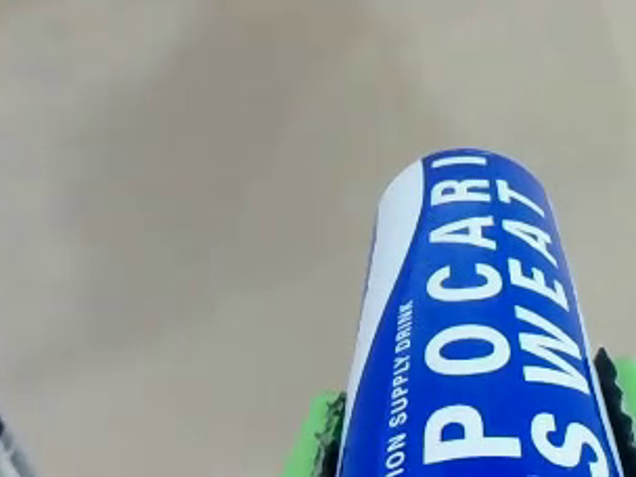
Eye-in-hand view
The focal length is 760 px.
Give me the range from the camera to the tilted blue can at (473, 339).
I'd say 13.1cm.

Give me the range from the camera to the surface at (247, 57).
I'd say 36.4cm.

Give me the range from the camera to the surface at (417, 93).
I'd say 37.3cm.

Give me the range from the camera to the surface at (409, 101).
I'd say 37.5cm.

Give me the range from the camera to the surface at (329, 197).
I'd say 39.1cm.

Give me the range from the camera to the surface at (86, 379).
I'd say 42.5cm.

